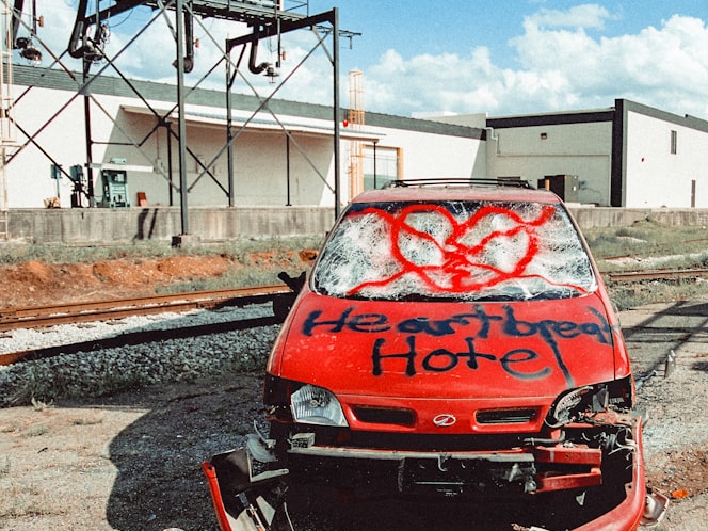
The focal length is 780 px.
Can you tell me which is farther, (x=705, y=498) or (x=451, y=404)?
(x=705, y=498)

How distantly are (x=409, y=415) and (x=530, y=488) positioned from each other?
63 centimetres

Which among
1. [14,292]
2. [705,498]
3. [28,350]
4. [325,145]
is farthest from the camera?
[325,145]

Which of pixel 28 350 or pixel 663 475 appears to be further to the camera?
pixel 28 350

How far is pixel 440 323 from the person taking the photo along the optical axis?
4124 millimetres

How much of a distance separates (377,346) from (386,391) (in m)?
0.38

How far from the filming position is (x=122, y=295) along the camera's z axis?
16.1 meters

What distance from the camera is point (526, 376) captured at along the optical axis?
3619 mm

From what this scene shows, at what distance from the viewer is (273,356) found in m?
4.03

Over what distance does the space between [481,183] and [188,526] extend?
3507 mm

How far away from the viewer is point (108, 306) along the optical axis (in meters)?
13.3

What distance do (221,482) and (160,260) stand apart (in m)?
15.3

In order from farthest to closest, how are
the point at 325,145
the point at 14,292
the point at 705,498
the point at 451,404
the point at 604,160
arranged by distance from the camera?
the point at 604,160 → the point at 325,145 → the point at 14,292 → the point at 705,498 → the point at 451,404

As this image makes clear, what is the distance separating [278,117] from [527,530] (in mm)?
32967

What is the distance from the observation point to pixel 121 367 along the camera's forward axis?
853 centimetres

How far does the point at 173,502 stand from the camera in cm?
471

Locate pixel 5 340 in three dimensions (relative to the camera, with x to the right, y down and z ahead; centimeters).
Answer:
(-441, 96, 1014)

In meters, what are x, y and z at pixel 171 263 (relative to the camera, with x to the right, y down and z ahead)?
(-4.23, -0.02, 18.41)

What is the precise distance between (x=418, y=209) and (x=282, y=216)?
1960cm

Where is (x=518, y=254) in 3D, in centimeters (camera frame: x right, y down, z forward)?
(104, -7, 485)

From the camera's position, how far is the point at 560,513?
375 cm

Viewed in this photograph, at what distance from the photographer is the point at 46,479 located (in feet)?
17.0

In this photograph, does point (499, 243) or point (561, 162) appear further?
point (561, 162)
